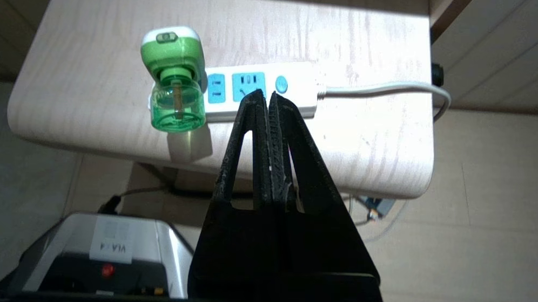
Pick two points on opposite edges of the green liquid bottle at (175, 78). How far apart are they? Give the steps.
Actual size ~ 8.9 cm
Edge pixels: (168, 27), (184, 131)
Size in pixels = sqrt((184 - 168)**2 + (131 - 27)**2) = 105 px
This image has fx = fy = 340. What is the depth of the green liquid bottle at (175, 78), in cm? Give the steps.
Depth = focal length * actual size / size in pixels = 340 * 8.9 / 105 = 28.8 cm
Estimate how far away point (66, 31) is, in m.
0.420
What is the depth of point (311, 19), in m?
0.409
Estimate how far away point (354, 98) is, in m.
0.371
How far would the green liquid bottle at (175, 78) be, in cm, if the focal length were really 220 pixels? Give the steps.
Depth = focal length * actual size / size in pixels = 220 * 8.9 / 105 = 18.6 cm
